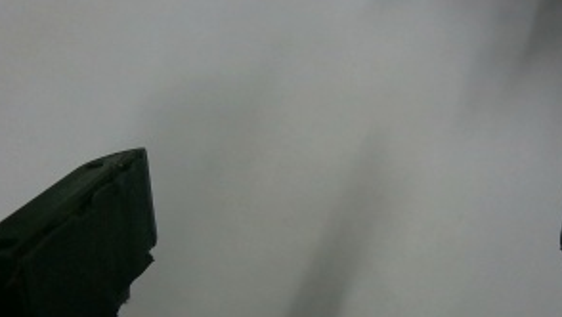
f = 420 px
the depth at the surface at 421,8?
24.4 centimetres

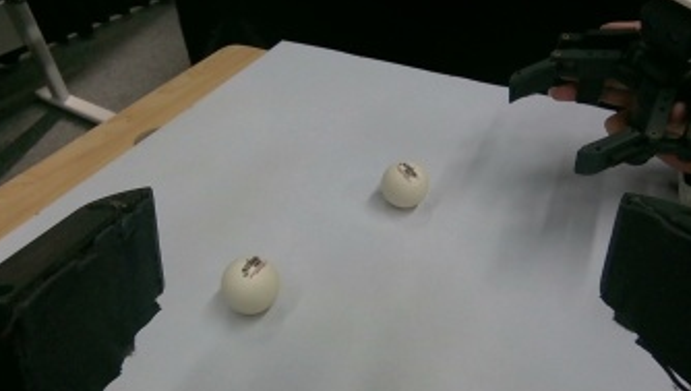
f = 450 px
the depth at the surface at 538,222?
38.4 centimetres

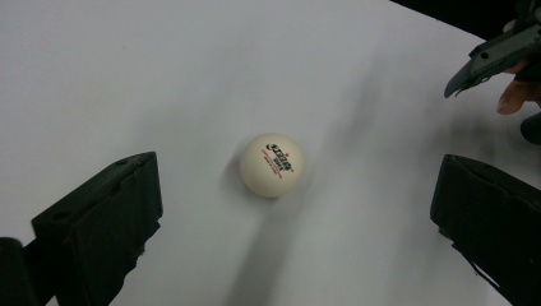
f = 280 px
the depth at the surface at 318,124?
21.8 centimetres

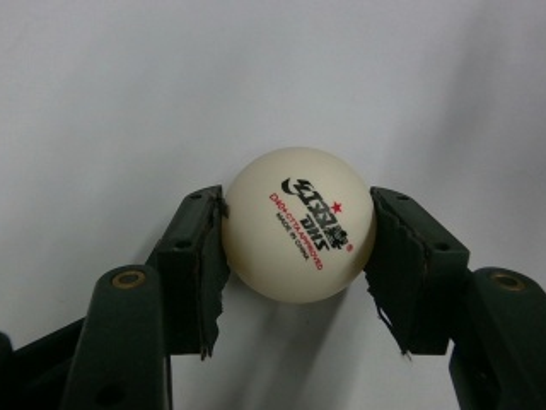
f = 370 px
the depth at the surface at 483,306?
6.1 centimetres

